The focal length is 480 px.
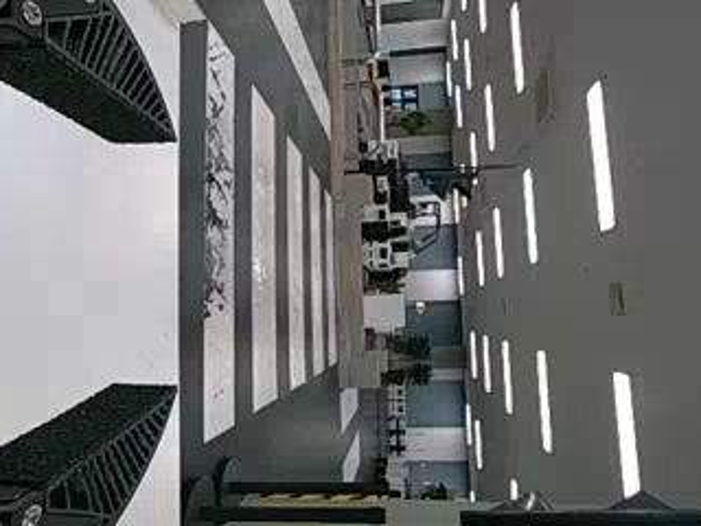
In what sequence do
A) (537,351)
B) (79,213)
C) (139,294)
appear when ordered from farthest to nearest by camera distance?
(537,351) → (139,294) → (79,213)

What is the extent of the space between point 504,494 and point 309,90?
7811mm

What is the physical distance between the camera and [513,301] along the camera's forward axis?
7707mm

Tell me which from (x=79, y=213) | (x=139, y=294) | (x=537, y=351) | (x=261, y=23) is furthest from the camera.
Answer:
(x=537, y=351)

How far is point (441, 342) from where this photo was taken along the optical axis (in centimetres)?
1325.9

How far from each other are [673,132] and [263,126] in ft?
8.952

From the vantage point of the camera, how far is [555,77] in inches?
202.23

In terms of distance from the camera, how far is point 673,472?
306.5 centimetres

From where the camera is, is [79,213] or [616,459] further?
[616,459]

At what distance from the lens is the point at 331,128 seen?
674.5 centimetres

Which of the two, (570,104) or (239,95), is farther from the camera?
(570,104)

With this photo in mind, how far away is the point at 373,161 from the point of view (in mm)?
7360

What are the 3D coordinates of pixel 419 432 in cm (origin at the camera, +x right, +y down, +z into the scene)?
(190.5, 471.9, 1322.9)

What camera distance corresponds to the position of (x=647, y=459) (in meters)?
3.409

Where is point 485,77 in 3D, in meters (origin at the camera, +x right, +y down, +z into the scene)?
(2.562, -3.534, 9.057)

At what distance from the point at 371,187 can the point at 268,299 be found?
3.909 meters

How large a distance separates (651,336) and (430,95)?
10.653m

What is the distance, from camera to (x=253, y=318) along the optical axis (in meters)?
3.127

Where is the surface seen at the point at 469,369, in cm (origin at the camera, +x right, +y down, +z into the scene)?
(321.7, 287.6, 1290.6)

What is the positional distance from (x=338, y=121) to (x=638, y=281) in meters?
4.586

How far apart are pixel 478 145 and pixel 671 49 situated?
7327 millimetres

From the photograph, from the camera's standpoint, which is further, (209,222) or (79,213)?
(209,222)

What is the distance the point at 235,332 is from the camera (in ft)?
9.257
